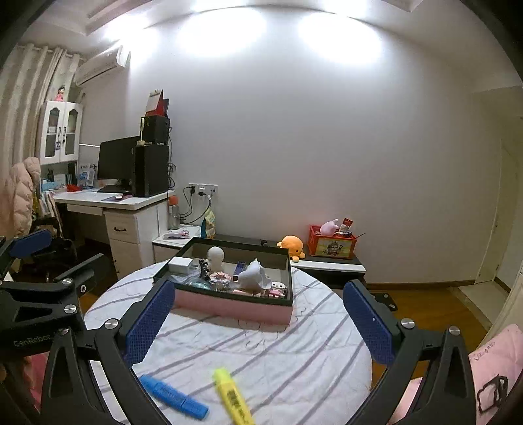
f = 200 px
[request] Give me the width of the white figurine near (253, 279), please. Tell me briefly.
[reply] I'd say 5.5 cm.
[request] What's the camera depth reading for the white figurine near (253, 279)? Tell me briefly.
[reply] About 37.2 cm from the camera.
